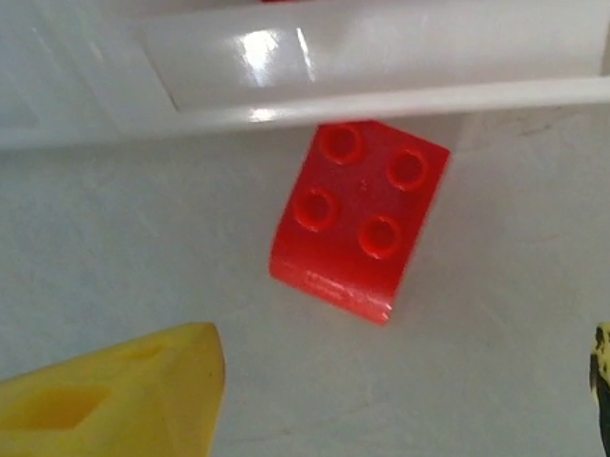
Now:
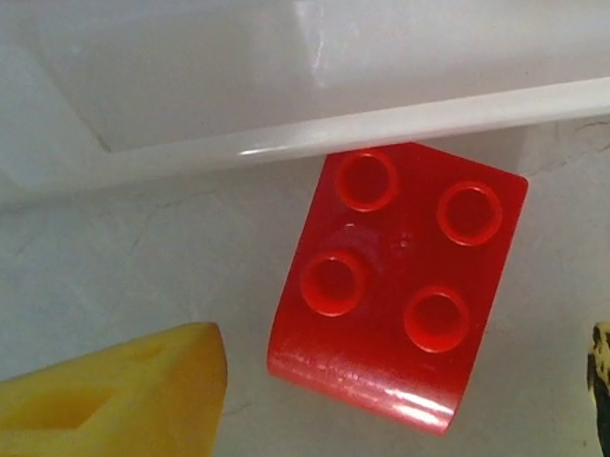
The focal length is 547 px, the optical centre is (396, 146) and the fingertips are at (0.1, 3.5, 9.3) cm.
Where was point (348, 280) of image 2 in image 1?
[325, 208]
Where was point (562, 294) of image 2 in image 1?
[479, 237]
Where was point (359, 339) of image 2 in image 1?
[330, 249]
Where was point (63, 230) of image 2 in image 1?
[133, 170]
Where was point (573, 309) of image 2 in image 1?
[487, 248]
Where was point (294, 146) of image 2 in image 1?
[298, 116]
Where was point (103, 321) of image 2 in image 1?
[157, 235]
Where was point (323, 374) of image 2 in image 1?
[305, 275]
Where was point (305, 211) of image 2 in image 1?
[301, 162]
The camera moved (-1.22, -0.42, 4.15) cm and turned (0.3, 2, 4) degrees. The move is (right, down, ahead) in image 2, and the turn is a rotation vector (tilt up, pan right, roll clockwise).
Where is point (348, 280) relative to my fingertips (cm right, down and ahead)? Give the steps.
Match in image 1: (325, 208)
Lens distortion: small
Without the rotation = (325, 208) rotated by (-0.3, -2, -4) degrees = (310, 217)
Shift in y = 217 − 280 = -63 px
Pixels from centre = 217 − 146 = 71 px
Depth = (focal length × move down − pixels from centre × move ahead) / shift = (547 × (-0.42) − 71 × 4.15) / (-63) = (-229.74 − 294.65) / (-63) = -524.39 / (-63) = 8.3 cm
Right of the camera = (x − centre x) × depth / focal length = (348 − 396) × 8.3 / 547 = -0.7 cm
Down from the camera = (y − centre y) × depth / focal length = (280 − 146) × 8.3 / 547 = 2.0 cm
From the fingertips = (right, down, depth) − fingertips = (-0.7, 2.0, 8.3) − (0.1, 3.5, 9.3) = (-0.8, -1.5, -1.0) cm
Is that point where the fingertips would close? maybe
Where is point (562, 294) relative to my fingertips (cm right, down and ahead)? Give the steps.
Match in image 1: (479, 237)
Lens distortion: small
Without the rotation = (479, 237) rotated by (-0.3, -2, -4) degrees = (466, 234)
Shift in x = 466 − 562 = -96 px
Pixels from centre = 466 − 396 = 70 px
Depth = (focal length × move right − pixels from centre × move ahead) / shift = (547 × (-1.22) − 70 × 4.15) / (-96) = (-667.34 − 290.5) / (-96) = -957.84 / (-96) = 10.0 cm
Right of the camera = (x − centre x) × depth / focal length = (562 − 396) × 10.0 / 547 = 3.0 cm
Down from the camera = (y − centre y) × depth / focal length = (294 − 146) × 10.0 / 547 = 2.7 cm
From the fingertips = (right, down, depth) − fingertips = (3.0, 2.7, 10.0) − (0.1, 3.5, 9.3) = (2.9, -0.8, 0.7) cm
Is that point where the fingertips would close? maybe
